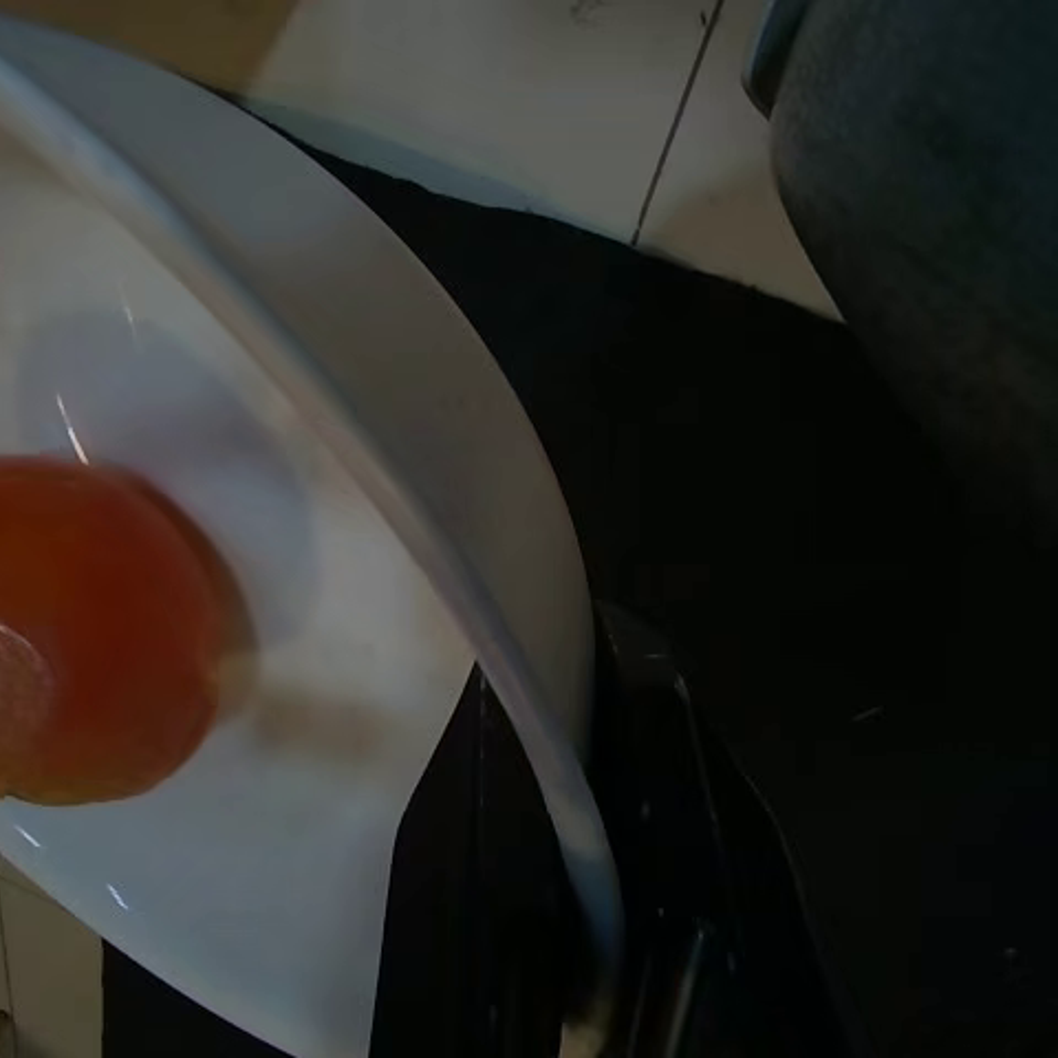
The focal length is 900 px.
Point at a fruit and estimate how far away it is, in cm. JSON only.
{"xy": [9, 622], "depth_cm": 10.9}
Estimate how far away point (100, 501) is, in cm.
12.5
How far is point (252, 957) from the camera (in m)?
0.157
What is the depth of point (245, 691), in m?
0.149
